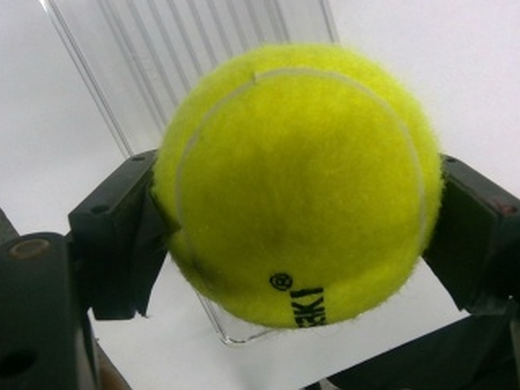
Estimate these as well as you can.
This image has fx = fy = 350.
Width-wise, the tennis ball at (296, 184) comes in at 6.5 centimetres.
